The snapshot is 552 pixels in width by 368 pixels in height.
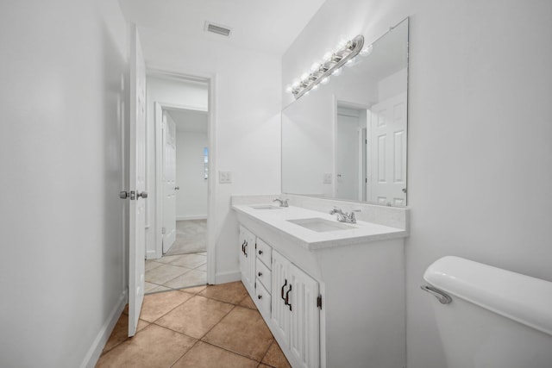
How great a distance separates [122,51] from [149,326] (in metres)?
2.06

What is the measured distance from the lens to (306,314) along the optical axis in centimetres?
101

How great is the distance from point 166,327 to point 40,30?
1687mm

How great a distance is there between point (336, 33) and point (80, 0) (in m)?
1.49

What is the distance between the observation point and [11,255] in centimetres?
66

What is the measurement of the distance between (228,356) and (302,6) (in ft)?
8.06

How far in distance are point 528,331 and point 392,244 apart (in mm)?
546

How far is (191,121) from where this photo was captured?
477 cm

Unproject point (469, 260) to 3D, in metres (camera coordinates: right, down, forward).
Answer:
(0.69, 0.27, 0.80)

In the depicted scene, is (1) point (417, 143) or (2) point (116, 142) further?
(2) point (116, 142)

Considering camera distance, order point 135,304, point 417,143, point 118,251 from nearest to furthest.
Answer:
point 417,143
point 135,304
point 118,251

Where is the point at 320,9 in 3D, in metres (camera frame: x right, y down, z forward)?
(0.35, -1.39, 1.78)

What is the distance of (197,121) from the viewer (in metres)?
4.85

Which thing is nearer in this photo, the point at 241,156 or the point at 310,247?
the point at 310,247

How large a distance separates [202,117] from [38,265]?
416cm

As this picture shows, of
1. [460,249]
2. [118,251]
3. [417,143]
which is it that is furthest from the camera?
[118,251]

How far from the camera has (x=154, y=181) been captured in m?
2.75

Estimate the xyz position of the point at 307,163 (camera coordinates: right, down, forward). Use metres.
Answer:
(0.28, -0.19, 2.01)

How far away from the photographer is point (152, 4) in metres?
1.73

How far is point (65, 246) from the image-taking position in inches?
36.9

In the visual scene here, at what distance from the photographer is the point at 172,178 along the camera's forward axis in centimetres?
348

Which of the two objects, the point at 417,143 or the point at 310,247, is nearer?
the point at 310,247

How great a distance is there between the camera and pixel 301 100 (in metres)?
2.08
